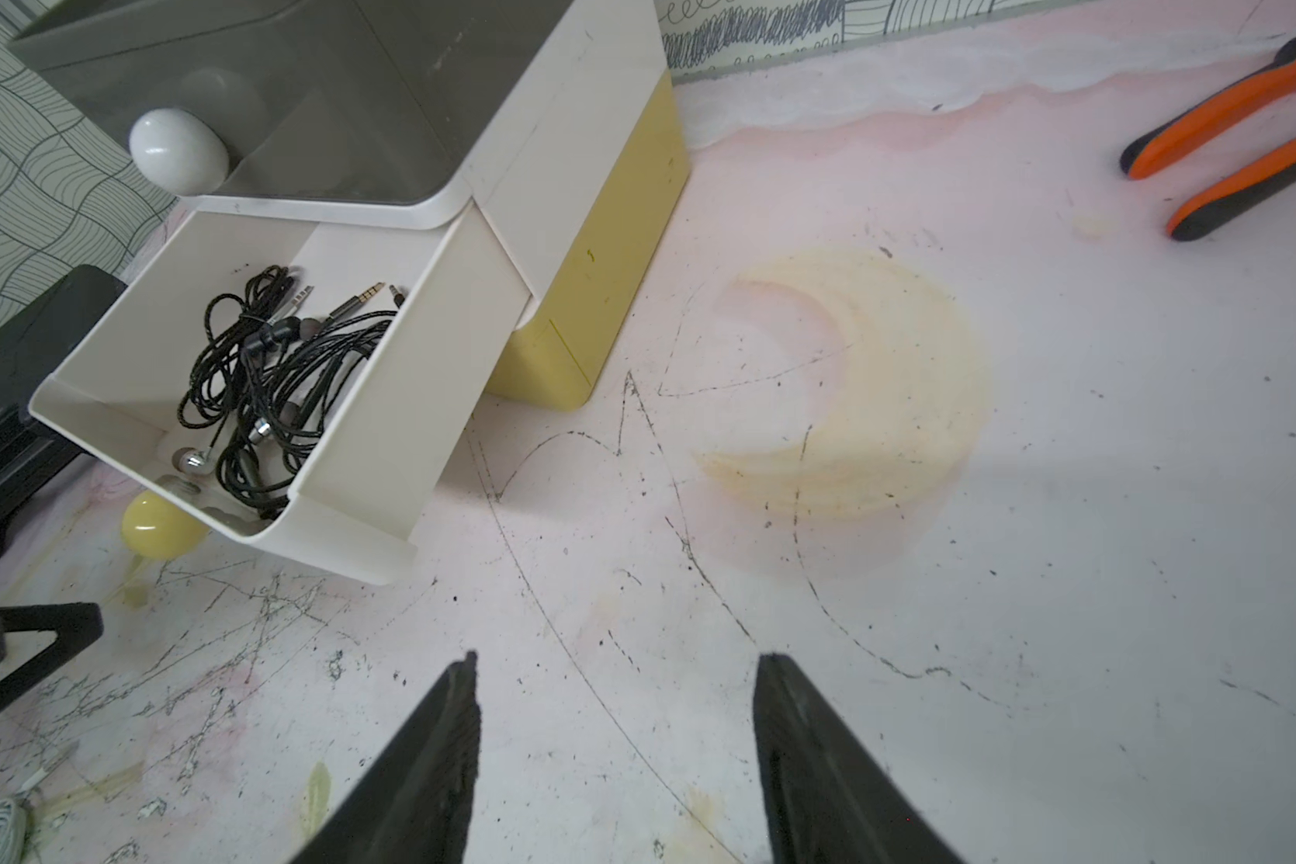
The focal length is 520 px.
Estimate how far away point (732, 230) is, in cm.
33.3
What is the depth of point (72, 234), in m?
0.608
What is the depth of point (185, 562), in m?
0.344
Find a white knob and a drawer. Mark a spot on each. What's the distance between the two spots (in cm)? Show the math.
White knob: pixel (178, 150), depth ≈ 18.8 cm
Drawer: pixel (358, 493), depth ≈ 17.6 cm
Difference in the image plane ≈ 13.4 cm
Depth difference = 18.8 - 17.6 = 1.2 cm
Straight-line distance = √(difference in the image plane² + depth difference²) = √(13.4² + 1.2²) = 13.5 cm
